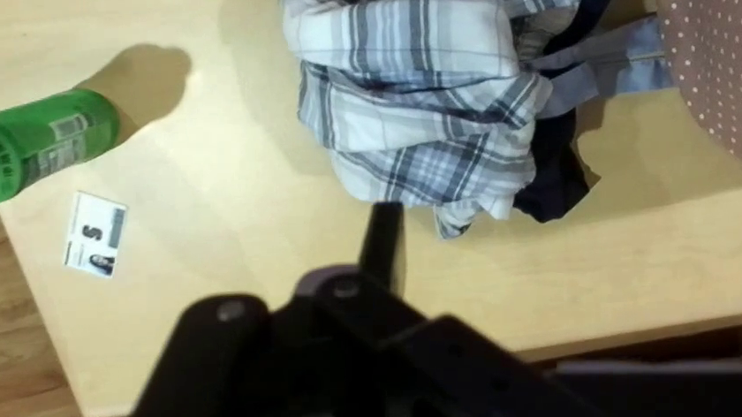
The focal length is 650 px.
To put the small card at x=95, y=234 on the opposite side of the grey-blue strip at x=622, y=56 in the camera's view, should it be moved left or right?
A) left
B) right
B)

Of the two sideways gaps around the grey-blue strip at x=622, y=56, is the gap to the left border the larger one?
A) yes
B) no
A)

